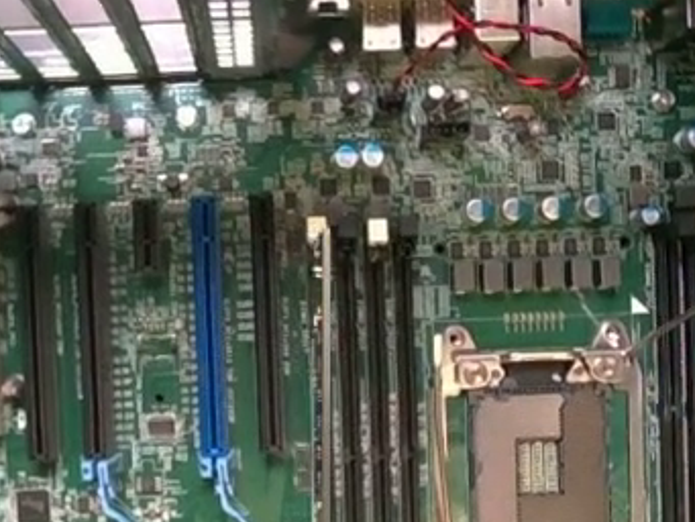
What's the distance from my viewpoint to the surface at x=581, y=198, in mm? about 304 mm
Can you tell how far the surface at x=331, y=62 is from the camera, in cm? about 29.8 cm
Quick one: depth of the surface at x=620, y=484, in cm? about 29.7 cm
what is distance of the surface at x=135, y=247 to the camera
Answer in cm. about 27.7 cm
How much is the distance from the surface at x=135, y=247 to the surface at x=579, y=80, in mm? about 168 mm
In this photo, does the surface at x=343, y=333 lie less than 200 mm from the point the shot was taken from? no
